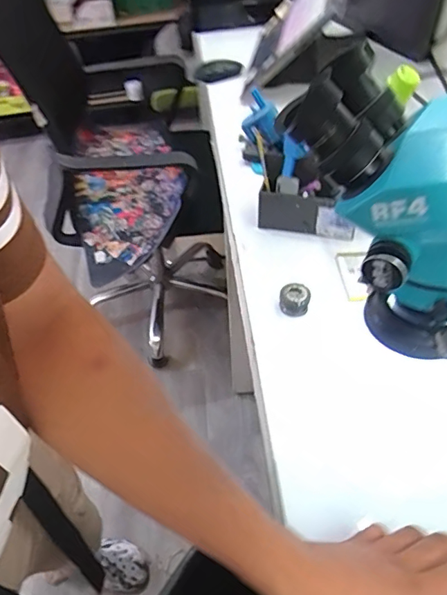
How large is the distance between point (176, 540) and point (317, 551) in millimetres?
913

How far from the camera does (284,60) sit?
3.016 ft

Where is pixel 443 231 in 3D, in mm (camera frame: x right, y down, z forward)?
(143, -41, 325)

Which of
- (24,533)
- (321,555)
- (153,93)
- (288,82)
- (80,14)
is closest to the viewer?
(321,555)

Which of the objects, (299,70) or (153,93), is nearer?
(299,70)

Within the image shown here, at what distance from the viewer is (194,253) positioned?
1.80 metres

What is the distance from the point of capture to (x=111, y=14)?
202.0 cm

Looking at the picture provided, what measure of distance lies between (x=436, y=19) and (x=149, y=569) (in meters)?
1.28

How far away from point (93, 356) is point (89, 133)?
4.185ft

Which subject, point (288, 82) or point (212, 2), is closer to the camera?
point (288, 82)

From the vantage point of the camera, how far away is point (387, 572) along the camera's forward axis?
0.32 metres

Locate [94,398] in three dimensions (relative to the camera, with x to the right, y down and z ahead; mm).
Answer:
(-83, 65, 297)

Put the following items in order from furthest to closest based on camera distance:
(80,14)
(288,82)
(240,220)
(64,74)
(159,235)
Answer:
(80,14), (64,74), (159,235), (288,82), (240,220)

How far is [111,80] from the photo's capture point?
2247mm

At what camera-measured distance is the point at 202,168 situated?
1110 mm

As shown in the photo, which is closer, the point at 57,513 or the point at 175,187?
the point at 57,513

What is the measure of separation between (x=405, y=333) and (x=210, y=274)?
4.630 feet

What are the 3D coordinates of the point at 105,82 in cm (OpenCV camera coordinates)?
(-53.3, -94.8, 226.4)

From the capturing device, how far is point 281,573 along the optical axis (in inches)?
11.69

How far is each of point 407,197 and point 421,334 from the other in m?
0.15

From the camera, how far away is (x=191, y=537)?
308 mm

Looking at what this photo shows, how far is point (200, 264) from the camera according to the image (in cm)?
180.8

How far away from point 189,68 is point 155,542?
1.43 m
